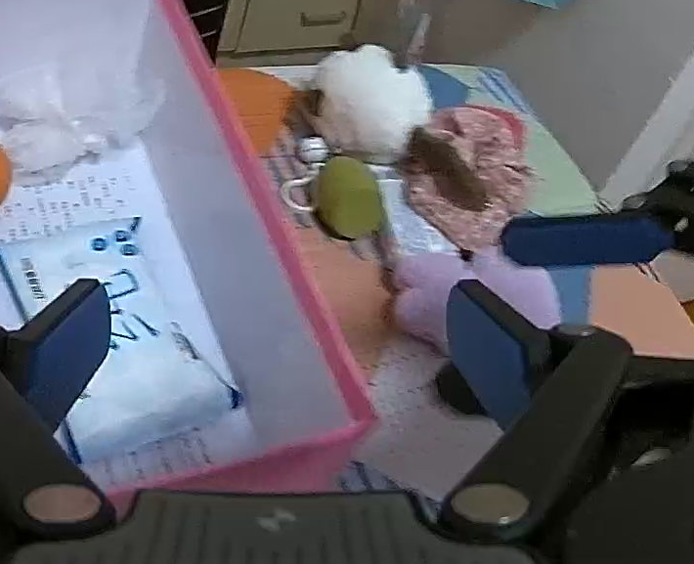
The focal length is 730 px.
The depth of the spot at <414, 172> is 461 mm.
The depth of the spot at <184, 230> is 390 mm.
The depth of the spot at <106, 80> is 386 mm.
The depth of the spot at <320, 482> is 279 mm.
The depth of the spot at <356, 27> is 1444 mm.
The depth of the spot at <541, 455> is 77 mm.
